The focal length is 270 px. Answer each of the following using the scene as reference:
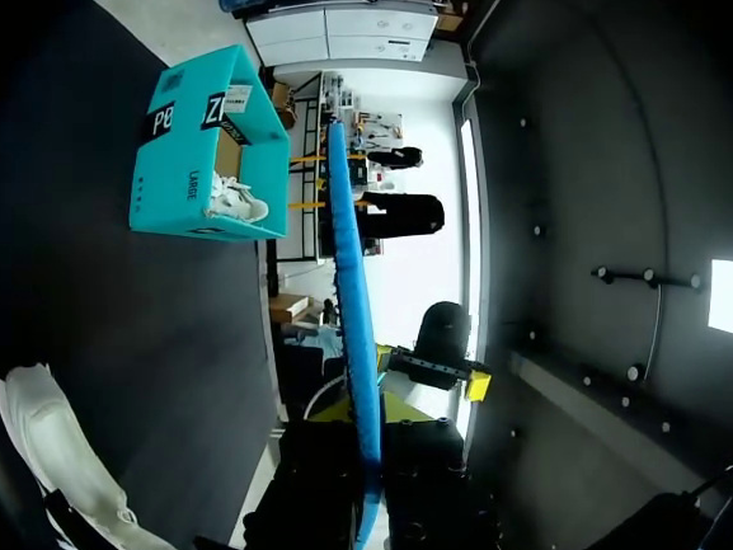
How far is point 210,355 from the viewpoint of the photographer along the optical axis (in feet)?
1.656

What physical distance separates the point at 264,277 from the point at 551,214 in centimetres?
303.0

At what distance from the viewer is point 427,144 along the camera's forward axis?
3.244 metres

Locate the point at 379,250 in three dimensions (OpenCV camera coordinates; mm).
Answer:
(138, -264, 2928)

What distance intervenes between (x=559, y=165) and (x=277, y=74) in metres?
3.380

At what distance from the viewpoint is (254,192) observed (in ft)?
2.157

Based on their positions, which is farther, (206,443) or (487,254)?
(487,254)

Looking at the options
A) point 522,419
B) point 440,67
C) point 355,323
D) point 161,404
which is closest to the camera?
point 355,323

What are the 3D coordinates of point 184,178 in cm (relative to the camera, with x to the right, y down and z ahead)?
(-23.1, -12.6, 26.8)

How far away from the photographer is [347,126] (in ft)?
10.094

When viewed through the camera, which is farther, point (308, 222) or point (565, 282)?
point (308, 222)

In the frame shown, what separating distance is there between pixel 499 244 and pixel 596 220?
4.281 feet

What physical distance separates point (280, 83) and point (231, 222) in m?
3.264

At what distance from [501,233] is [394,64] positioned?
8.102 feet

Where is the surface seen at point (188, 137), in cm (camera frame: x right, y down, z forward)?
(-23.6, -18.5, 26.4)

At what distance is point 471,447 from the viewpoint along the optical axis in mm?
3062

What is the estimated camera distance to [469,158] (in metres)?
2.925

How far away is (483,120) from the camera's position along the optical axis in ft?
9.321

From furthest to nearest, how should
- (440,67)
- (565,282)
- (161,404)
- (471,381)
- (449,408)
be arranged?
(449,408) → (440,67) → (565,282) → (161,404) → (471,381)

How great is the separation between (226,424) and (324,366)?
4.277ft

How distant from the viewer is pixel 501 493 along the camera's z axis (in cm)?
280.2

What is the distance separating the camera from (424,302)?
3.322m

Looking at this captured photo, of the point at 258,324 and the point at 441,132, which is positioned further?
the point at 441,132
